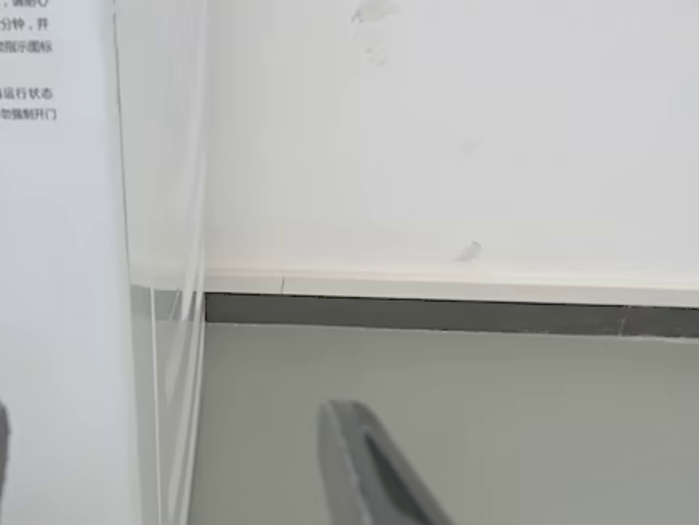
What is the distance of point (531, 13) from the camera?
2.801 ft

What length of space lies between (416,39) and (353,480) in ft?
2.64

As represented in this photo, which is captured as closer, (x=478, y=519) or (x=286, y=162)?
(x=478, y=519)

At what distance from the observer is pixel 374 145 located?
909mm

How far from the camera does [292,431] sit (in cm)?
83.6

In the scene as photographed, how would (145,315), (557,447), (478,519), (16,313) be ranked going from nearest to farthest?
(16,313), (145,315), (478,519), (557,447)

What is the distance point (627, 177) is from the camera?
3.099 feet

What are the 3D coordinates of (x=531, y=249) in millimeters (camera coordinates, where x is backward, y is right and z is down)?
(-981, 200, -11)

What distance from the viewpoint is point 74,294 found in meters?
0.28

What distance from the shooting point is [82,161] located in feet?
0.83

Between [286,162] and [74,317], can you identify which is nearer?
[74,317]

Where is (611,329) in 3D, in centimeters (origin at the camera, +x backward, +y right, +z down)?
(-103.4, 30.5, 8.5)

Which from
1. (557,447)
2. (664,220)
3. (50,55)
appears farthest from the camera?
(664,220)

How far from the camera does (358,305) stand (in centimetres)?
100.4

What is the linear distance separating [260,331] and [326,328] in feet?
0.27

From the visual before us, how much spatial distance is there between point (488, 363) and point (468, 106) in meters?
0.29

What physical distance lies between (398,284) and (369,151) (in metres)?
0.17

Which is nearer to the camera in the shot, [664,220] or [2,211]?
[2,211]

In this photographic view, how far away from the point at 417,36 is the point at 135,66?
0.62 m

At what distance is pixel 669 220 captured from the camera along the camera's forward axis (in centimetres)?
97.3

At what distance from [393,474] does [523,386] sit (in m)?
0.87

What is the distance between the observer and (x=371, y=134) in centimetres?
90.2

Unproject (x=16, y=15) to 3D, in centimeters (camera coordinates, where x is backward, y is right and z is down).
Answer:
(-22.9, -9.8, -7.5)
